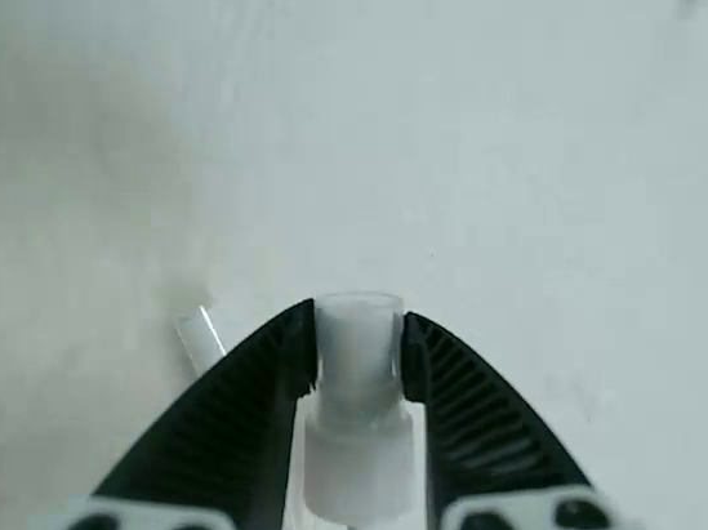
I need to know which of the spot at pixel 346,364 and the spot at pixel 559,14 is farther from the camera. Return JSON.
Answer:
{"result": "spot at pixel 559,14"}
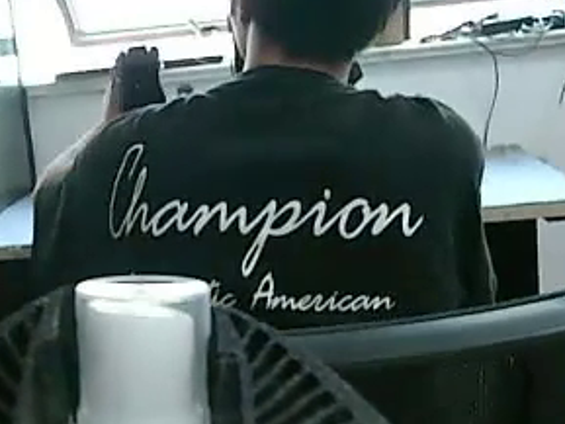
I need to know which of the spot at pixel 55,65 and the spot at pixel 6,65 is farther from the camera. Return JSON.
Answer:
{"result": "spot at pixel 55,65"}
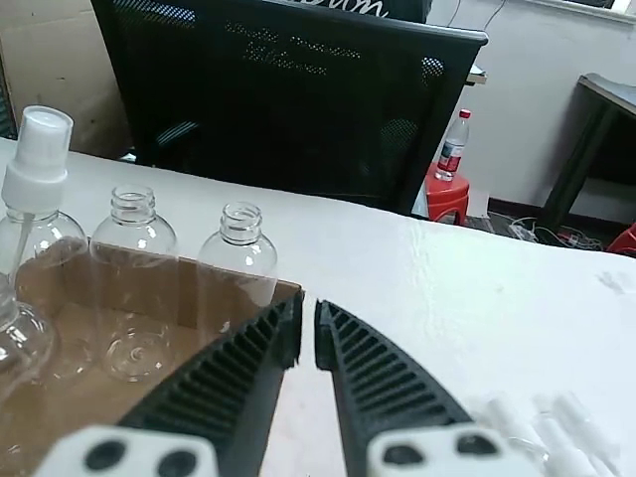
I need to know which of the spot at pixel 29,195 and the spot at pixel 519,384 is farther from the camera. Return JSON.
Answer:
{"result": "spot at pixel 519,384"}
